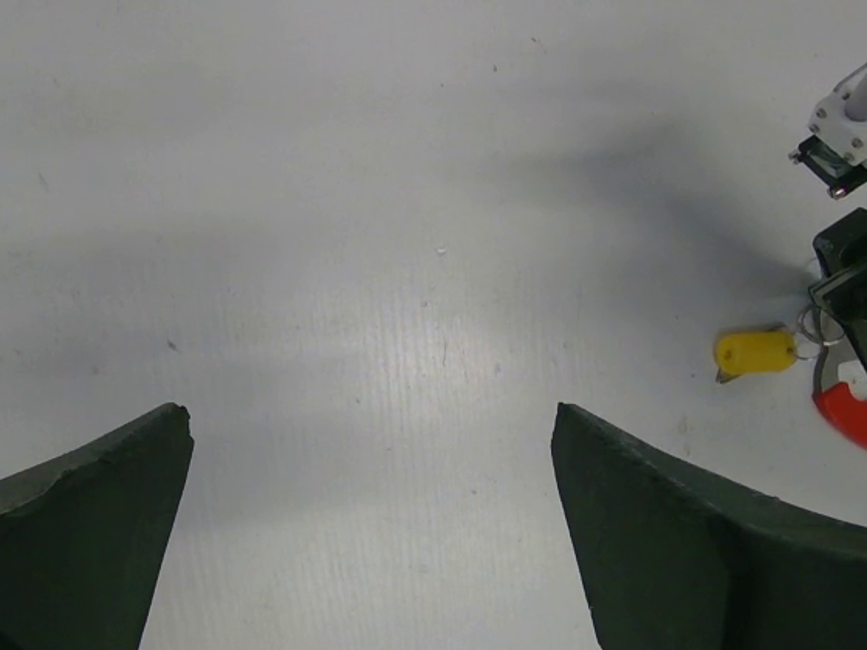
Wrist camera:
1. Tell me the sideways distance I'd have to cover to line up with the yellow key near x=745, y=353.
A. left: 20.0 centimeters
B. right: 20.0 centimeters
B
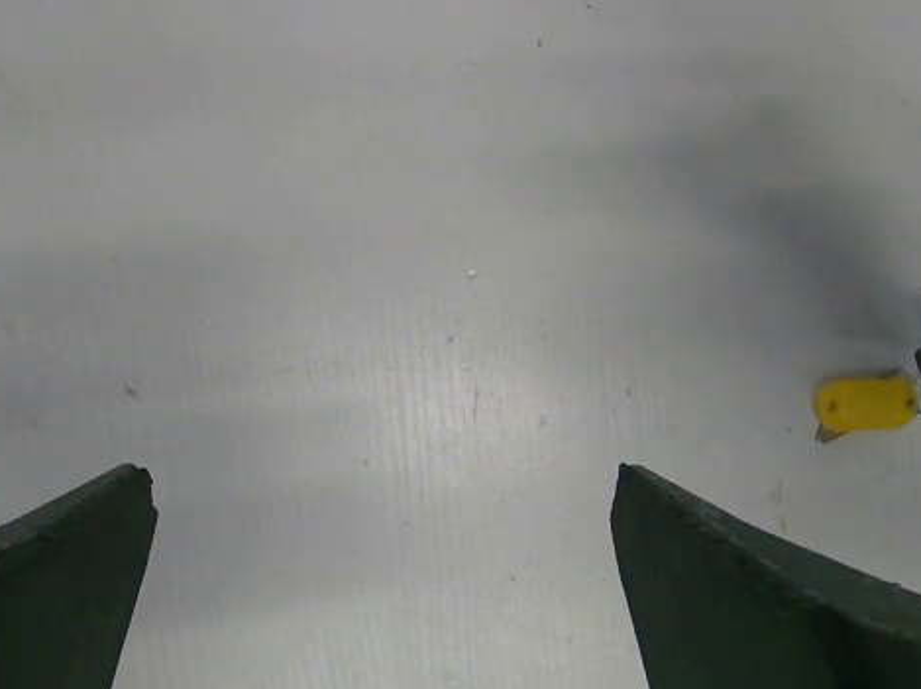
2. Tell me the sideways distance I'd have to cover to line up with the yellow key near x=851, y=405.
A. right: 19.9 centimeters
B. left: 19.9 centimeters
A
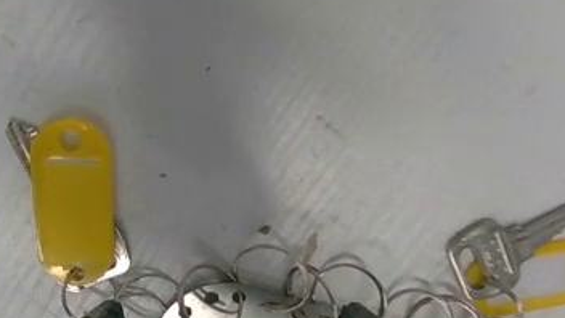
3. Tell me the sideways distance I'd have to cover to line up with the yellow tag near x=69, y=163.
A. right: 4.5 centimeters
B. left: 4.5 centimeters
B
